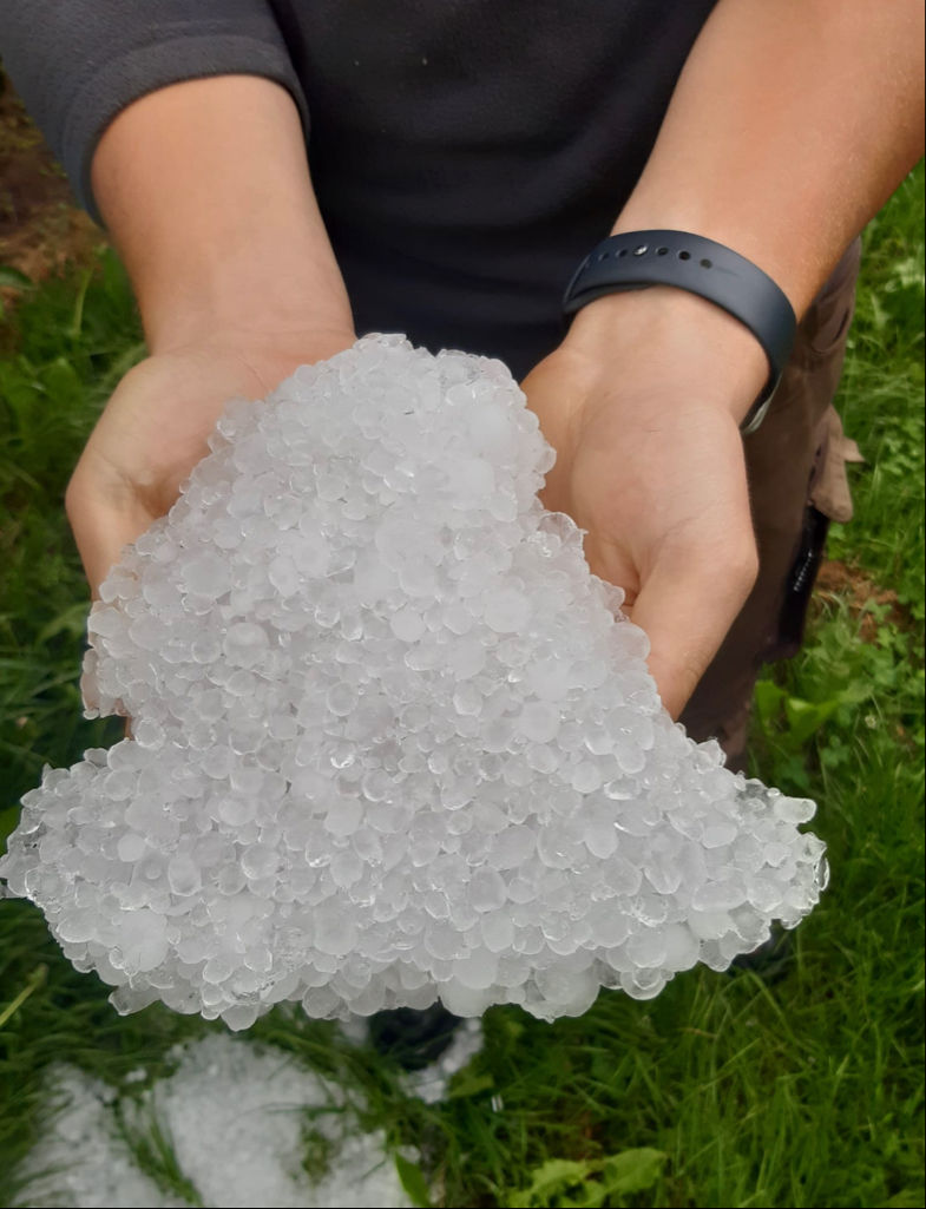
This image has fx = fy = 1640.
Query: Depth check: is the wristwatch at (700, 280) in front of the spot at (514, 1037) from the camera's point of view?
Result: Yes
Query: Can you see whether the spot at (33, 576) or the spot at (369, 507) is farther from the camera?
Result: The spot at (33, 576)
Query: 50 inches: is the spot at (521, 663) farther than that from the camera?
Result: No
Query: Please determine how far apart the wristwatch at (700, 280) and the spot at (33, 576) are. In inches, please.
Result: 15.8 inches
